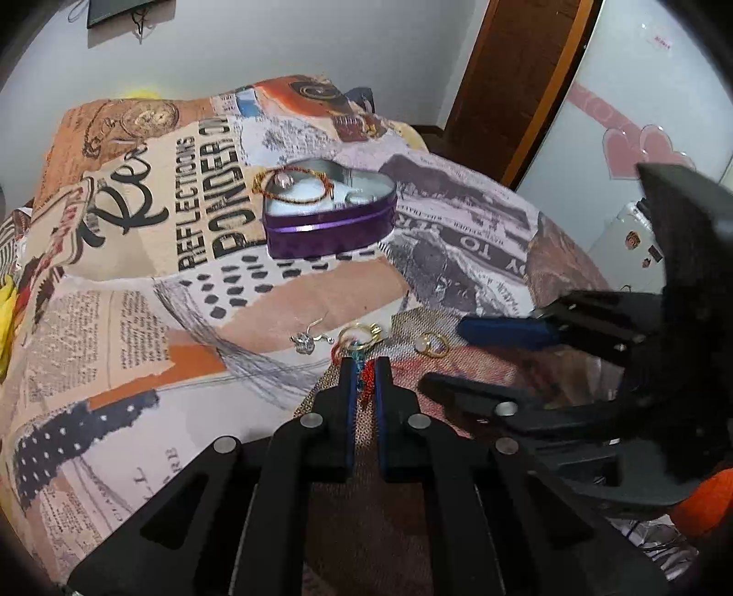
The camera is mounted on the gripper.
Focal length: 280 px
what depth is the collage-print bedspread at (138, 284) at
Options: 0.274m | 0.140m
0.140m
The open purple heart-shaped tin at (330, 223) — depth?
Options: 0.170m | 0.100m | 0.287m | 0.059m
0.170m
Quick one: depth of pixel (399, 102)?
Options: 1.602m | 1.114m
1.602m
Give me the range from the camera to pixel (540, 317).
Options: 0.066m | 0.132m
0.132m
Estimate the extra distance from the camera to pixel (233, 162) compared with pixel (154, 352).
Options: 0.030m | 0.065m | 0.014m | 0.140m
0.140m
What's the camera's distance to pixel (440, 166)?
Options: 0.158m | 0.305m | 0.082m | 0.043m
0.305m
Is the separation between pixel (411, 299) and the camera under 0.1m?
Options: No | Yes
No
